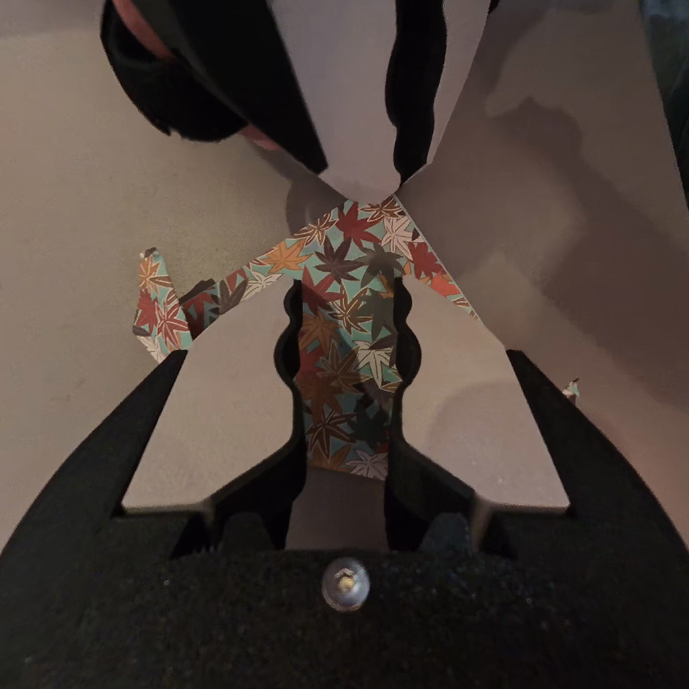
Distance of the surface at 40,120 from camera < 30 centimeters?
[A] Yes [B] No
A
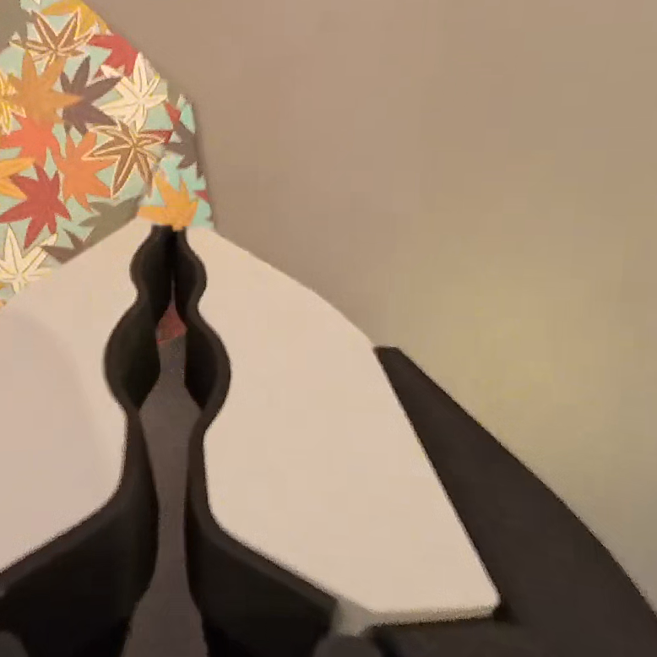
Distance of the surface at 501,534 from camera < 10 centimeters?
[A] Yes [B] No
A
